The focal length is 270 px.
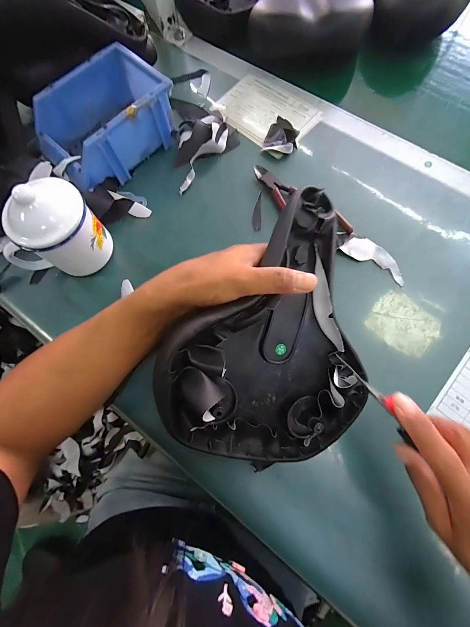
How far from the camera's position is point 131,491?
1.292ft

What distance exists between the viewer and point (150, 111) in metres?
0.36

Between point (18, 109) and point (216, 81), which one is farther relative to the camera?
point (216, 81)

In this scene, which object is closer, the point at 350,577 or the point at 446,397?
the point at 350,577

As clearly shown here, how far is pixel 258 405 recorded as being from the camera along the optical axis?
9.82 inches

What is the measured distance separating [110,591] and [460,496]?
0.696 feet

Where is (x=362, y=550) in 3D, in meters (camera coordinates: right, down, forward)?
(0.126, 0.234, 0.269)

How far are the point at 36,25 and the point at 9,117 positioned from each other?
12.6cm

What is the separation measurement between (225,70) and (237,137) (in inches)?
8.96

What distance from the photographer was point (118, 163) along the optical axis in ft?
1.22

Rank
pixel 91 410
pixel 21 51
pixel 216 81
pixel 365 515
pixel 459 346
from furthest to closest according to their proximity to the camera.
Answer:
pixel 216 81, pixel 21 51, pixel 459 346, pixel 365 515, pixel 91 410

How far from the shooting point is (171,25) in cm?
48.0

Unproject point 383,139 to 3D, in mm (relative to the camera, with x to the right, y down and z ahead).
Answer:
(222, -259, 405)

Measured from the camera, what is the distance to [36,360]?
224 mm

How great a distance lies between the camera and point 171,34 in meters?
0.48

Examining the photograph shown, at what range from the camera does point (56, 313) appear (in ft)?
1.16

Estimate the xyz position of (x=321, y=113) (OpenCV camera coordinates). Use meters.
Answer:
(0.134, -0.312, 0.424)

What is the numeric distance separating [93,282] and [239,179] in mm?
255

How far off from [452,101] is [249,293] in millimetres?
534

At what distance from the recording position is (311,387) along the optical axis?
25.1 centimetres

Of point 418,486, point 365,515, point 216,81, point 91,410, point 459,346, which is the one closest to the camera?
point 418,486

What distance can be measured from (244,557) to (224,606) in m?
0.21
